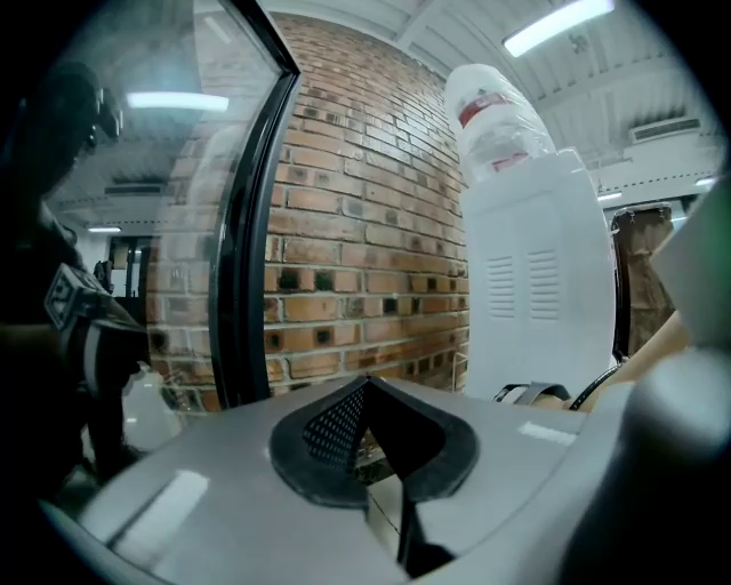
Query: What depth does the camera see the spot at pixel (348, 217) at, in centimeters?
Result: 38.4 cm
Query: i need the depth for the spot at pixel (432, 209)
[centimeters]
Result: 51.5 cm
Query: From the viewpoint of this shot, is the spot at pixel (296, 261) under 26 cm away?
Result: no
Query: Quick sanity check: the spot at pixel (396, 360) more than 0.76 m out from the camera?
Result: no
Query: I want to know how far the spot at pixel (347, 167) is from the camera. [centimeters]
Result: 38.6 cm
